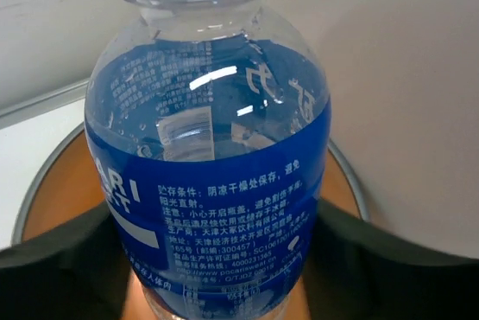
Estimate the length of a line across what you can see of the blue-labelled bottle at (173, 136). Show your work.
Real span ≈ 6.4 cm
Edges: (86, 136), (328, 136)
Span in pixels = 328 - 86 = 242 px
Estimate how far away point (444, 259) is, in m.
0.067
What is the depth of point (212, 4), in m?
0.083
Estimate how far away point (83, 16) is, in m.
0.540
